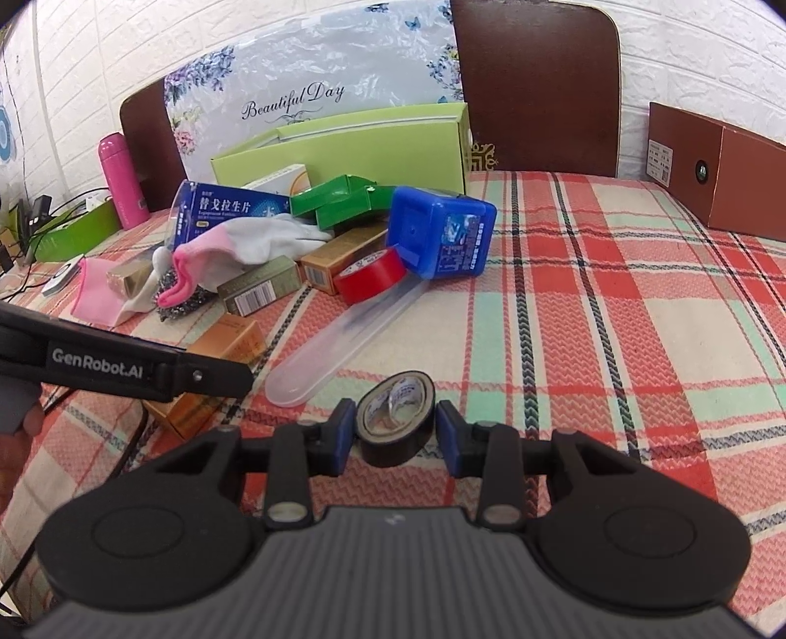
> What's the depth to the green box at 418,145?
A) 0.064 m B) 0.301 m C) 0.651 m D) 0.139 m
B
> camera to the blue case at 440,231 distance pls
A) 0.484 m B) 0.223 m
B
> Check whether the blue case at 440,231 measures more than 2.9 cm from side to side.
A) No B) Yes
B
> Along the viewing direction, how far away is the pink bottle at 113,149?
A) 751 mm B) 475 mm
B
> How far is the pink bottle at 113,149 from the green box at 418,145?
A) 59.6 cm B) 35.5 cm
A
